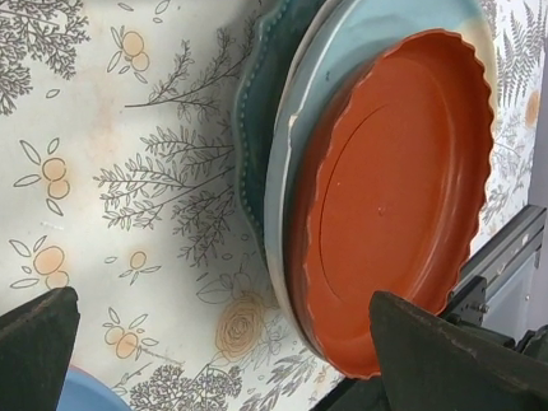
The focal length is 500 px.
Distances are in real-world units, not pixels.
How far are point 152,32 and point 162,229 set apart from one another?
0.284 ft

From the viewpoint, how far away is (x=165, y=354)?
246 mm

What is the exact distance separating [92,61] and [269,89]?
0.08 metres

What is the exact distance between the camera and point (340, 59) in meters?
0.22

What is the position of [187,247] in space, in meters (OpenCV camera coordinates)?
(-0.043, 0.021, 0.246)

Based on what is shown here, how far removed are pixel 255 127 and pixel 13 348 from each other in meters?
0.15

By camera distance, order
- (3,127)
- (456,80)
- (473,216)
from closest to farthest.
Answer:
(3,127)
(456,80)
(473,216)

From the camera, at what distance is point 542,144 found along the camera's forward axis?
663 millimetres

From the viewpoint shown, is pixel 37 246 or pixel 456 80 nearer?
pixel 37 246

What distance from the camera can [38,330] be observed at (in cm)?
11.3

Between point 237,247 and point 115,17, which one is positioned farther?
point 237,247

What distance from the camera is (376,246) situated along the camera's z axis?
0.892 ft

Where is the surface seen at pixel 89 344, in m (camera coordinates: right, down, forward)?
(-0.082, 0.062, 0.212)

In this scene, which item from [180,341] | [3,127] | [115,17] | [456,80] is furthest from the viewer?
[456,80]

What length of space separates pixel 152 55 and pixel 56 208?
0.08 m

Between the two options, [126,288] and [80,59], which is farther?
[126,288]

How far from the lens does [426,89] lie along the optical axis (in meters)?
0.27

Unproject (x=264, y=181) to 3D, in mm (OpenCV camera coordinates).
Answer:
(-5, -11, 239)

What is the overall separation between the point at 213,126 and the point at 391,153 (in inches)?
3.61

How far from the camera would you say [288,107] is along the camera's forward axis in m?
0.20

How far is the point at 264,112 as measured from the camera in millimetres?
232

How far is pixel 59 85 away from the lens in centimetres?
18.4
